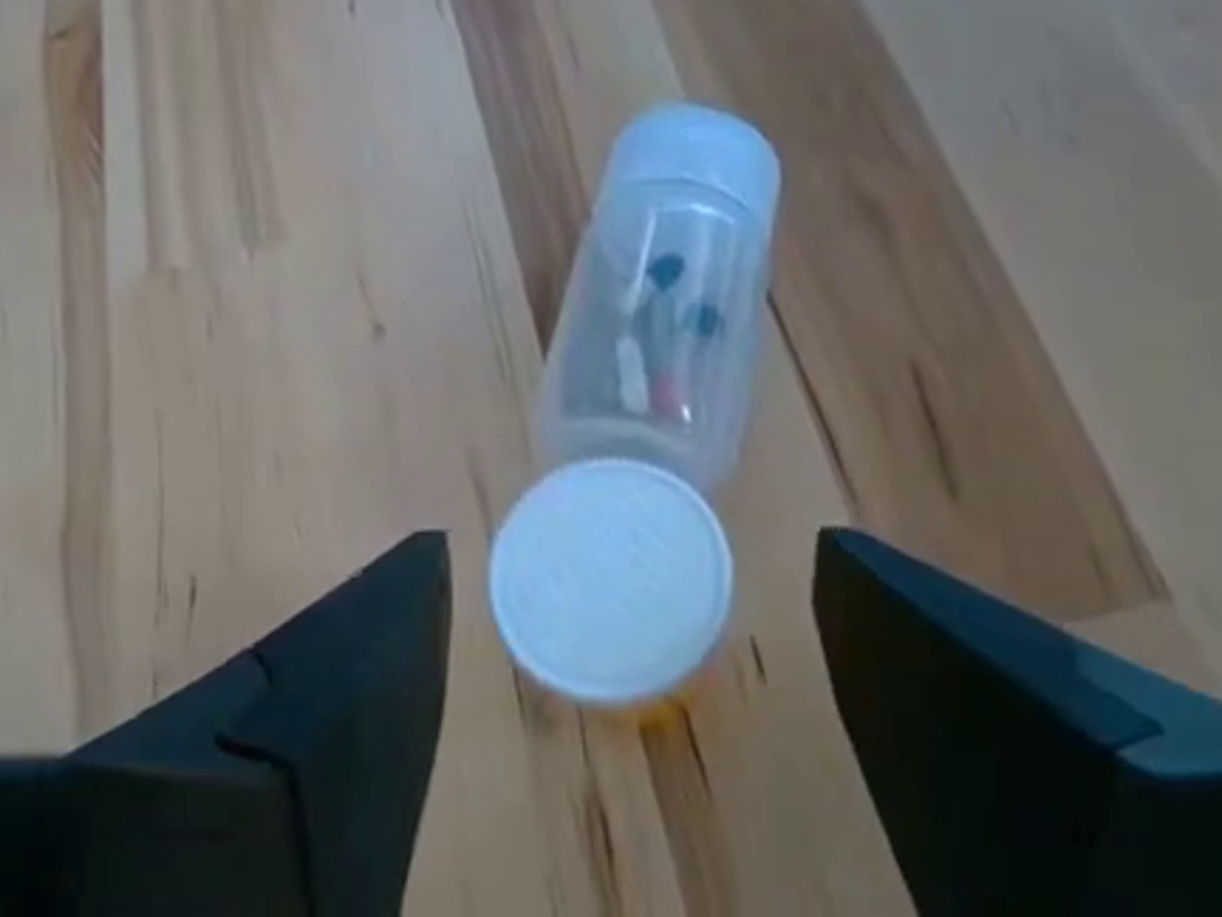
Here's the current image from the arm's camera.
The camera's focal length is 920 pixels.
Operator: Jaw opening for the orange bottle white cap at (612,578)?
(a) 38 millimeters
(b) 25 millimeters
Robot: b
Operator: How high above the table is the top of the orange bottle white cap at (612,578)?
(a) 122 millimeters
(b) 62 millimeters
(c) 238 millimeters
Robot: b
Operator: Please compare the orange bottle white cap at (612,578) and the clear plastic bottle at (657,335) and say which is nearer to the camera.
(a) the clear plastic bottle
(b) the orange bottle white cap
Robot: b
